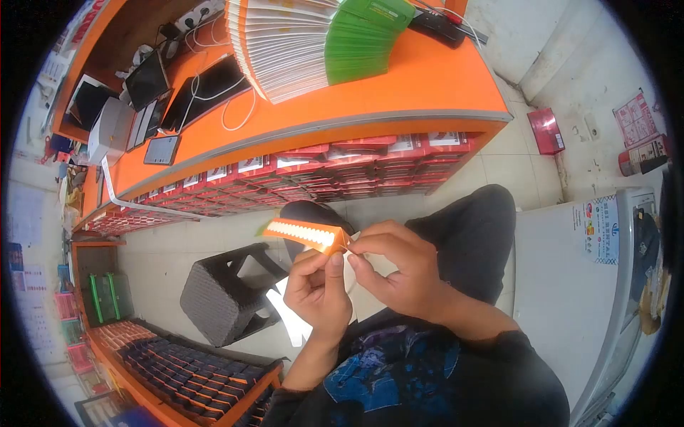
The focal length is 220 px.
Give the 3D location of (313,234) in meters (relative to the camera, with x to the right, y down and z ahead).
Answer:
(-0.034, 0.019, 0.258)

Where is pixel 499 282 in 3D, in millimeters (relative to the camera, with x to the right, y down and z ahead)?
(392, 157, 427)

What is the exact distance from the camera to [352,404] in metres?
0.228

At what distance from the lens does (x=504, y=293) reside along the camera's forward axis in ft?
2.880

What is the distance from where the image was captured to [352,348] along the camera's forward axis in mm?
404

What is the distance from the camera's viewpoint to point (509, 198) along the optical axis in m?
0.498

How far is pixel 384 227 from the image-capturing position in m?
0.246

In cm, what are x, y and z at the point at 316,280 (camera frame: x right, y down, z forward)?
(-3.5, 8.4, 29.4)

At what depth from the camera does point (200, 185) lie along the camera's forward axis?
547 millimetres

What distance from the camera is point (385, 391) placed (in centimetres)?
22.9

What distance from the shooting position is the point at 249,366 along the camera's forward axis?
3.210ft

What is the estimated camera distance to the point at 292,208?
0.654m
